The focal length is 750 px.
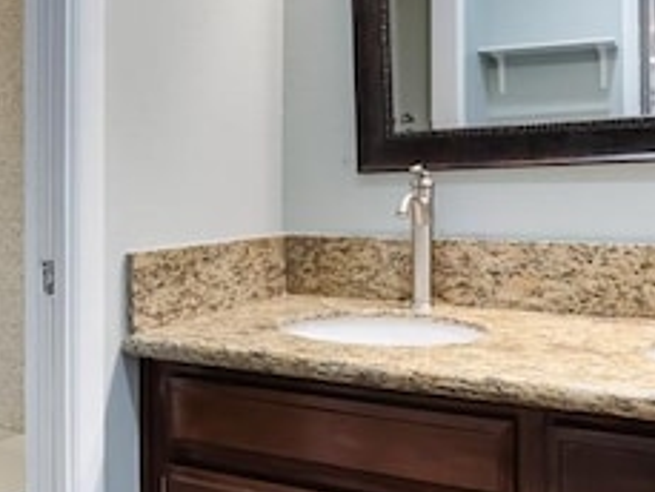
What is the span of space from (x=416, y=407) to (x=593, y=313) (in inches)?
21.8

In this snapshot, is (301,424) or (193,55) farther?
(193,55)

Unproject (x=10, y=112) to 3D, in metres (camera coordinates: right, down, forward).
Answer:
(-0.94, -0.40, 2.21)

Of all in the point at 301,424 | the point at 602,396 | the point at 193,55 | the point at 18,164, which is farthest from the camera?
the point at 18,164

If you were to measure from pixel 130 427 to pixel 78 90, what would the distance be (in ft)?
2.07

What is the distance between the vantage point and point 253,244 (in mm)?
1723

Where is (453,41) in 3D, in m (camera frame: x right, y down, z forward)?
(0.29, -0.47, 1.66)

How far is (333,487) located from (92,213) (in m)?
0.62

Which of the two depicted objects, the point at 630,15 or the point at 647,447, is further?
the point at 630,15

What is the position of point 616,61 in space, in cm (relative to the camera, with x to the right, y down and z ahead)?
(60, -39, 151)

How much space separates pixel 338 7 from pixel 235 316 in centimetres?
78

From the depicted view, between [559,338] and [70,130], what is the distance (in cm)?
92

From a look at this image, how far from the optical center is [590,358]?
1.20m

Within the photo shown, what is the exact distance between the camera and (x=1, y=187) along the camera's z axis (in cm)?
225

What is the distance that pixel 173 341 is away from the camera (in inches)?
53.2

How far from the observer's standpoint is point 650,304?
1492mm

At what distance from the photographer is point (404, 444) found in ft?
3.94

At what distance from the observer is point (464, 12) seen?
1.65 m

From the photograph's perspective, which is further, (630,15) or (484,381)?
(630,15)

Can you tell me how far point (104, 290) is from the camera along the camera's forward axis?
1.35 m

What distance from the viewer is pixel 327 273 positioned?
1.82 metres

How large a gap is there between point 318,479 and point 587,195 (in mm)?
799

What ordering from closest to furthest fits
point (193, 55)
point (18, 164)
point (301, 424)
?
point (301, 424) < point (193, 55) < point (18, 164)
